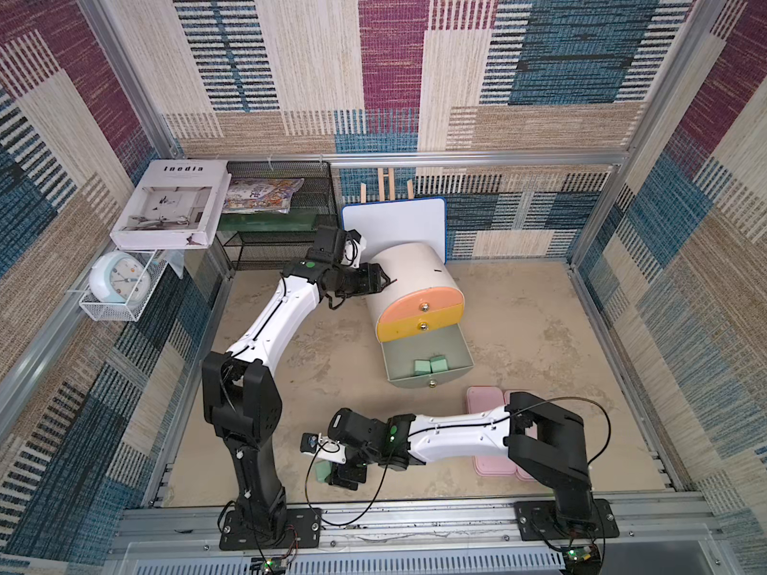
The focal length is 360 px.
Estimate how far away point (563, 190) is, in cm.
107.3
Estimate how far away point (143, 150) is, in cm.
86.0
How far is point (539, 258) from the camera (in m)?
1.271
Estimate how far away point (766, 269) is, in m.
0.635
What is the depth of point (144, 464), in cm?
84.2
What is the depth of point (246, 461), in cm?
55.8
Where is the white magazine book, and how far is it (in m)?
(175, 204), 0.764 m
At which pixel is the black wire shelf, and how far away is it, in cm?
(274, 212), 82.9 cm
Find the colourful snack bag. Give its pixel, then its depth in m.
(265, 195), 0.855 m
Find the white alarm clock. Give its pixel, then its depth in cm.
(115, 276), 65.8 cm
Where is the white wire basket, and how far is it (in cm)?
(122, 282), 66.6 cm
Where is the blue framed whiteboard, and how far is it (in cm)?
(423, 221), 106.9 cm
